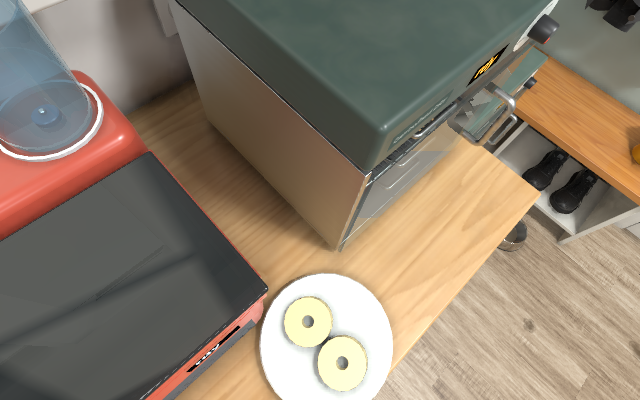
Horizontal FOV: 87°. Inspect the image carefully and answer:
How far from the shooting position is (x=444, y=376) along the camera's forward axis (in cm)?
131.9

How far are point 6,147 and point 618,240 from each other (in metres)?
2.18

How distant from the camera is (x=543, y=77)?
1399 mm

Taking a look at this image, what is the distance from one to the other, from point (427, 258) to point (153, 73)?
22.74 inches

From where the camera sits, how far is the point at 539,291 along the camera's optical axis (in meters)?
1.50

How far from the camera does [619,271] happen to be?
5.145ft

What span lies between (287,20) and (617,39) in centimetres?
153.8

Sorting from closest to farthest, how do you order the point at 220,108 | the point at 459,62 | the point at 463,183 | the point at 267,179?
the point at 459,62 → the point at 220,108 → the point at 267,179 → the point at 463,183

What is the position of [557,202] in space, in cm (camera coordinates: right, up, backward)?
(105.1, -1.1, -150.8)

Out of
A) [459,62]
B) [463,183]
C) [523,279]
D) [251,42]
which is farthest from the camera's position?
[523,279]

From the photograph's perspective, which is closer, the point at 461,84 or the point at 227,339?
the point at 461,84

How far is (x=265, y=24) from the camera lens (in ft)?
1.00

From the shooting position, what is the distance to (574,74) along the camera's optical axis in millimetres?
1422

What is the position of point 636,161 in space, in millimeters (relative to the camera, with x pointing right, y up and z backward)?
(1150, 140, -1239)

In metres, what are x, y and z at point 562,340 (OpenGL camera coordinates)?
(1.006, -0.583, -1.414)

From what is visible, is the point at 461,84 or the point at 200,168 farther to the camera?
the point at 200,168

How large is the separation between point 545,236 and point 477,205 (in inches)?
50.61

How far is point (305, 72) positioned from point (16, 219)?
28.5 centimetres

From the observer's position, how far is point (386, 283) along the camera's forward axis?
0.54 meters

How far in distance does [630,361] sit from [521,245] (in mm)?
599

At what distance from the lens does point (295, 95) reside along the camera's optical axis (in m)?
0.33

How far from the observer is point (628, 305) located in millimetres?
1502

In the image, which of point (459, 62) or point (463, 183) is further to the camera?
point (463, 183)
